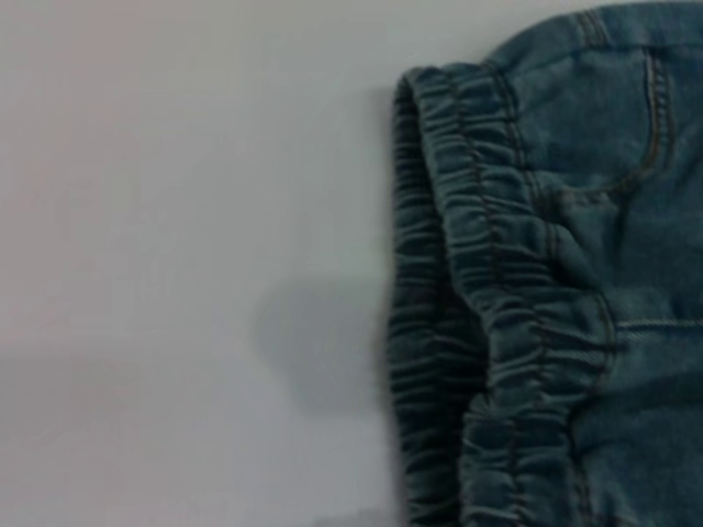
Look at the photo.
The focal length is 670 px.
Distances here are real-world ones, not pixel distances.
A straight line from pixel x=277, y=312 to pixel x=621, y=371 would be 16 cm long.
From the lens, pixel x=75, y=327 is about 32 cm away.
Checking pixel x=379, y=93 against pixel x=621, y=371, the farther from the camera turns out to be pixel x=379, y=93.
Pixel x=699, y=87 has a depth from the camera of 40 cm.
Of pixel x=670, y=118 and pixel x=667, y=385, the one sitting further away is pixel x=670, y=118.
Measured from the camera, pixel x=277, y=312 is 33 cm away.
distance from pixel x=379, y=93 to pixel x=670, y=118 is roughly 17 cm
